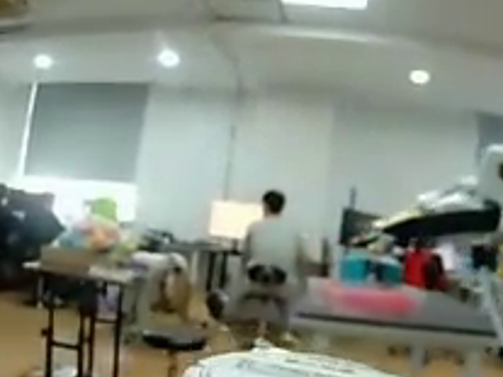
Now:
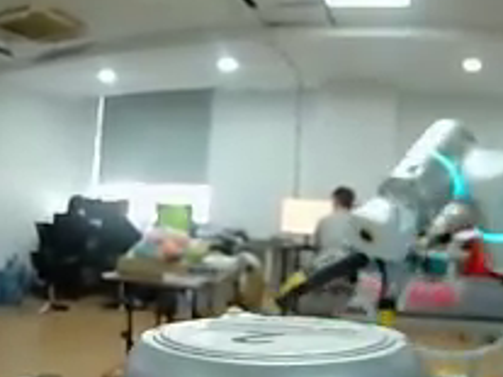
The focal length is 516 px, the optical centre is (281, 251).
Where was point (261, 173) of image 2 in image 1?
[191, 174]
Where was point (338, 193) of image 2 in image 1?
[268, 198]
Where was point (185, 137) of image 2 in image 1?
[116, 132]
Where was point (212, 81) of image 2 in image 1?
[151, 75]
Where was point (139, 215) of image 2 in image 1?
[64, 209]
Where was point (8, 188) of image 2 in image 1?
out of view
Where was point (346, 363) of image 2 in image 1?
moved
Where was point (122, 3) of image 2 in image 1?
out of view
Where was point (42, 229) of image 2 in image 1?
out of view
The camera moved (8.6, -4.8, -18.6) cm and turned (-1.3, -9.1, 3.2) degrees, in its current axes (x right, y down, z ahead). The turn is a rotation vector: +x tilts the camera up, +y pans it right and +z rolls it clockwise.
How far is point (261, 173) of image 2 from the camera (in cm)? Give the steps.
In image 1: (191, 174)
Lens distortion: small
Without the rotation = (191, 174) rotated by (1.3, 9.1, -3.2) degrees = (269, 166)
Parallax in x = 269 − 261 = 8 px, too small to triangulate
Estimated depth ≈ 532.8 cm
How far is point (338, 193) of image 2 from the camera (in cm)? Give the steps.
In image 1: (268, 198)
Lens distortion: small
Without the rotation = (268, 198) rotated by (1.3, 9.1, -3.2) degrees = (347, 184)
Parallax in x = 347 − 338 = 9 px, too small to triangulate
Estimated depth ≈ 439.1 cm
